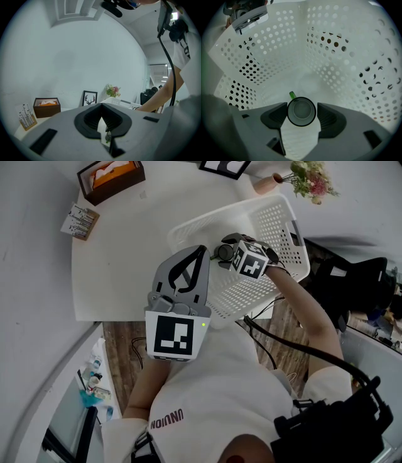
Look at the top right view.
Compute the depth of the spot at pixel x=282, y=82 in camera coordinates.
Approximately 17.2cm.
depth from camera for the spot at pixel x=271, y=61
Looks like 12.1cm.
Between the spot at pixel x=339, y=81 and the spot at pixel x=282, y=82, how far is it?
~17.8cm
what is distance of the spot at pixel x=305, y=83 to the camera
I'd estimate 16.8cm.
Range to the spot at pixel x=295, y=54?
14.7cm from the camera.
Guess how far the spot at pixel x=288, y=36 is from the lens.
It's roughly 9.7cm from the lens.
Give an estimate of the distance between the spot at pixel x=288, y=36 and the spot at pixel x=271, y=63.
Just about 8.7cm.
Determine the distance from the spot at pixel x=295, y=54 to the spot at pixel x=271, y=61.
I'd say 8.0cm.
